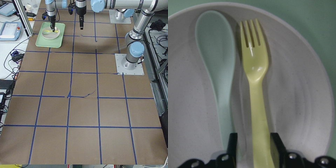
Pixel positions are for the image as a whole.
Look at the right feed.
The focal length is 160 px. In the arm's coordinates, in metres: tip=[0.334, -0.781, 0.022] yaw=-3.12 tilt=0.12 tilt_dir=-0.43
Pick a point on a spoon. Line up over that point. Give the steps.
Spoon: pixel (214, 52)
Where the gripper would land: (254, 143)
Gap right in the image ≈ -0.036 m
Gap up in the image ≈ 0.090 m
Image right, in the arm's axes = (cos(yaw), sin(yaw)) = (cos(-3.12), sin(-3.12)) = (-1.000, -0.022)
Image up, in the arm's axes = (-sin(yaw), cos(yaw)) = (0.022, -1.000)
Move = gap right × image right + gap up × image up = -0.036 × (-1.000, -0.022) + 0.090 × (0.022, -1.000) = (0.038, -0.089) m
Goal = tip + move = (0.334, -0.781) + (0.038, -0.089) = (0.372, -0.870) m
Distance to move = √(0.038² + (-0.089)²) = 0.097 m
Lined up before moving (within 0.02 m)? 0.097 ≥ 0.02, so no
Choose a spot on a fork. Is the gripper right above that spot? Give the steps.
Fork: pixel (257, 105)
Where the gripper would land: (254, 143)
Gap right in the image ≈ 0.004 m
Gap up in the image ≈ 0.037 m
Image right, in the arm's axes = (cos(yaw), sin(yaw)) = (cos(-3.12), sin(-3.12)) = (-1.000, -0.022)
Image up, in the arm's axes = (-sin(yaw), cos(yaw)) = (0.022, -1.000)
Move = gap right × image right + gap up × image up = 0.004 × (-1.000, -0.022) + 0.037 × (0.022, -1.000) = (-0.003, -0.037) m
Goal = tip + move = (0.334, -0.781) + (-0.003, -0.037) = (0.331, -0.818) m
Distance to move = √((-0.003)² + (-0.037)²) = 0.037 m
Lined up (within 0.02 m)? 0.037 ≥ 0.02, so no
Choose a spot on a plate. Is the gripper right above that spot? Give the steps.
Plate: pixel (171, 122)
Where the gripper would land: (254, 143)
Gap right in the image ≈ -0.092 m
Gap up in the image ≈ 0.016 m
Image right, in the arm's axes = (cos(yaw), sin(yaw)) = (cos(-3.12), sin(-3.12)) = (-1.000, -0.022)
Image up, in the arm's axes = (-sin(yaw), cos(yaw)) = (0.022, -1.000)
Move = gap right × image right + gap up × image up = -0.092 × (-1.000, -0.022) + 0.016 × (0.022, -1.000) = (0.092, -0.014) m
Goal = tip + move = (0.334, -0.781) + (0.092, -0.014) = (0.426, -0.795) m
Distance to move = √(0.092² + (-0.014)²) = 0.093 m
Lined up (within 0.02 m)? 0.093 ≥ 0.02, so no
